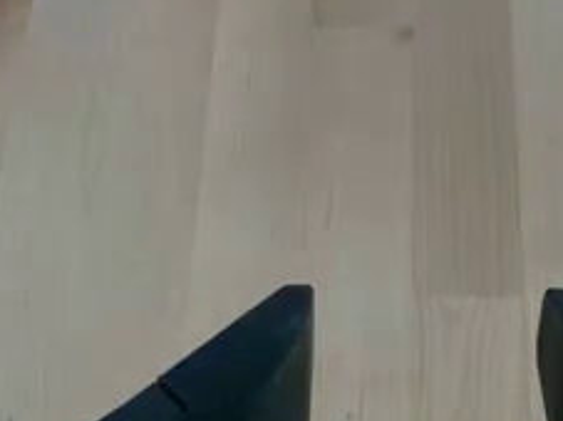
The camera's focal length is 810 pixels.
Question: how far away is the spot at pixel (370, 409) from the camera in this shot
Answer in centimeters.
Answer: Roughly 32 centimeters from the viewpoint.

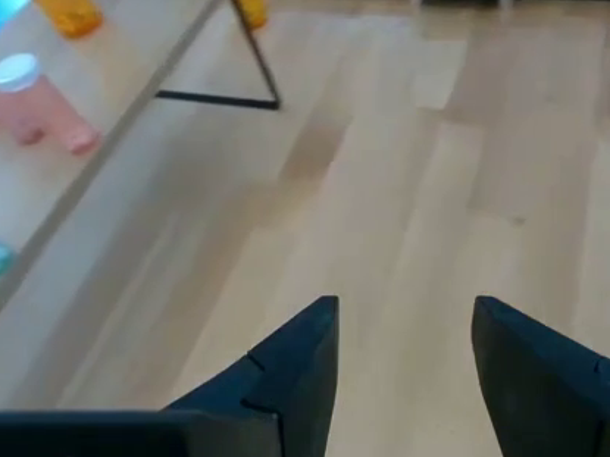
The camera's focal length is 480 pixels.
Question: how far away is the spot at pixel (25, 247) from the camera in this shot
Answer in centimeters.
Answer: Roughly 30 centimeters from the viewpoint.

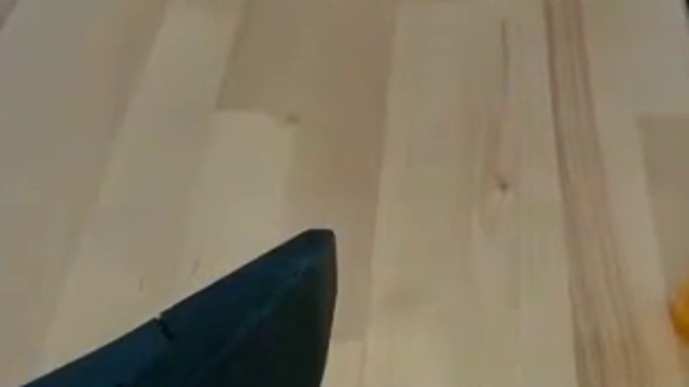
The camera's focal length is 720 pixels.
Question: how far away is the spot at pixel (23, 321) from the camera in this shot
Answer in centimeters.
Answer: Roughly 35 centimeters from the viewpoint.

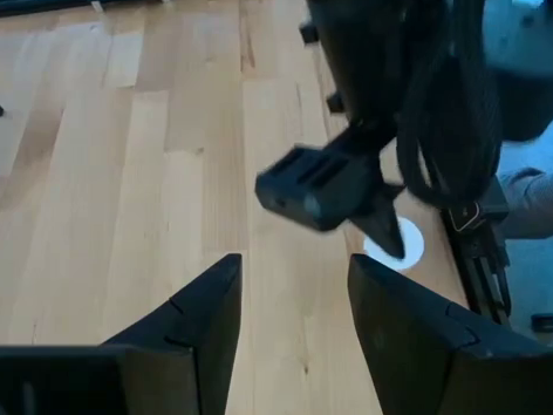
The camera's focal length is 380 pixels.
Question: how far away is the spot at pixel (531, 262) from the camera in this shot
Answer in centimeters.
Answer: Roughly 123 centimeters from the viewpoint.

